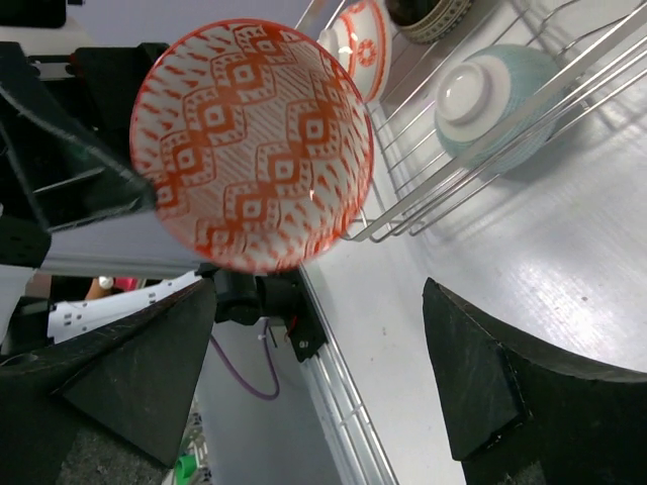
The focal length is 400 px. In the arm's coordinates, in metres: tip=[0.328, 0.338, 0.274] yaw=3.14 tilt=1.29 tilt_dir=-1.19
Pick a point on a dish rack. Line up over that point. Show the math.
Dish rack: pixel (446, 173)
Where the gripper would land: (597, 312)
Offset right in the image: about -0.052 m
Offset up in the image: about 0.103 m
Image right, in the arm's axes = (cos(yaw), sin(yaw)) = (cos(3.14), sin(3.14)) = (-1.000, 0.002)
Image up, in the arm's axes = (-sin(yaw), cos(yaw)) = (-0.002, -1.000)
Move = offset right * image right + offset up * image up = -0.052 * (-1.000, 0.002) + 0.103 * (-0.002, -1.000) = (0.052, -0.103) m
Goal = tip + move = (0.328, 0.338) + (0.052, -0.103) = (0.380, 0.235) m
Length of the move = sqrt(0.052^2 + (-0.103)^2) = 0.115 m
Lined up already (within 0.02 m)? 0.115 >= 0.02, so no
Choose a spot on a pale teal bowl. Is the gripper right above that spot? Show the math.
Pale teal bowl: pixel (495, 91)
Where the gripper would land: (597, 312)
Offset right in the image: about -0.019 m
Offset up in the image: about 0.166 m
Image right, in the arm's axes = (cos(yaw), sin(yaw)) = (cos(3.14), sin(3.14)) = (-1.000, 0.002)
Image up, in the arm's axes = (-sin(yaw), cos(yaw)) = (-0.002, -1.000)
Move = offset right * image right + offset up * image up = -0.019 * (-1.000, 0.002) + 0.166 * (-0.002, -1.000) = (0.019, -0.166) m
Goal = tip + move = (0.328, 0.338) + (0.019, -0.166) = (0.347, 0.172) m
Length of the move = sqrt(0.019^2 + (-0.166)^2) = 0.167 m
Lined up (within 0.02 m)? 0.167 >= 0.02, so no
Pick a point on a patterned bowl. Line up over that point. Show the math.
Patterned bowl: pixel (253, 141)
Where the gripper would land: (597, 312)
Offset right in the image: about -0.041 m
Offset up in the image: about 0.074 m
Image right, in the arm's axes = (cos(yaw), sin(yaw)) = (cos(3.14), sin(3.14)) = (-1.000, 0.002)
Image up, in the arm's axes = (-sin(yaw), cos(yaw)) = (-0.002, -1.000)
Move = offset right * image right + offset up * image up = -0.041 * (-1.000, 0.002) + 0.074 * (-0.002, -1.000) = (0.041, -0.074) m
Goal = tip + move = (0.328, 0.338) + (0.041, -0.074) = (0.369, 0.264) m
Length of the move = sqrt(0.041^2 + (-0.074)^2) = 0.085 m
Lined up already (within 0.02 m)? 0.085 >= 0.02, so no
